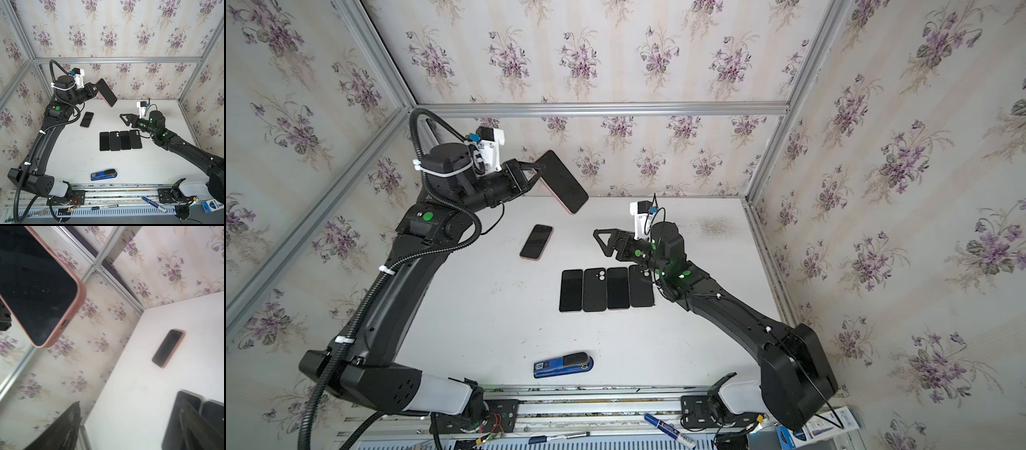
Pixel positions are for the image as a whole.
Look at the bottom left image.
[request] For alignment with the black-screened phone at (30, 284), is a rightward move of the end effector required?
A. No
B. Yes
[reply] A
[request] find the forward offset of the black-screened phone at (30, 284) from the fingertips along the gripper's pointing direction
A. 4.9 centimeters
B. 7.0 centimeters
C. 10.1 centimeters
D. 14.4 centimeters
[reply] B
[request] Homework: in the wrist camera image, how far above or below the gripper axis is the black-screened phone at (30, 284)?
A. down: 7.6 centimeters
B. up: 7.6 centimeters
[reply] B
